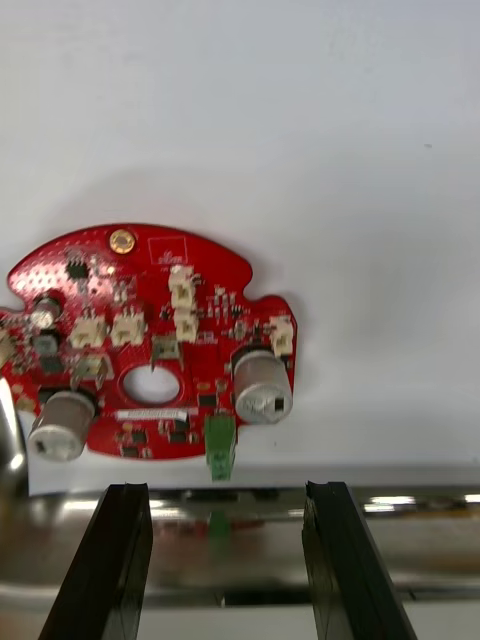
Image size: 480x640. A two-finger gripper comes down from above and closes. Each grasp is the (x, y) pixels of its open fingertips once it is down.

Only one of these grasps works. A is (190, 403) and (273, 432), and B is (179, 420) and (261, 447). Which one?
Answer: B

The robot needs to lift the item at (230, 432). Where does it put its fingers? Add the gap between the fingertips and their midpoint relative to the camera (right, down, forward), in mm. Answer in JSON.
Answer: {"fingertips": [[174, 441], [266, 438]], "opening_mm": 31, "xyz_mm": [-3, 44, 134]}

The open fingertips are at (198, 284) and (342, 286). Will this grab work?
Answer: No

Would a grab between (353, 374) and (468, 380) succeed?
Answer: No

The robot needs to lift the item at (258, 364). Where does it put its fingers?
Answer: [[196, 365], [323, 368]]

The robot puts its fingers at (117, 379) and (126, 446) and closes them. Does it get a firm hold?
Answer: No

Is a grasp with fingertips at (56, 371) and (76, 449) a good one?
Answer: Yes

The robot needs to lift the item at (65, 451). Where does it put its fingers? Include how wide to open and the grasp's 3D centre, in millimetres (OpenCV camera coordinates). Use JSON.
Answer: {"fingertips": [[46, 361], [91, 456]], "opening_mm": 42, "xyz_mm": [-50, 32, 123]}

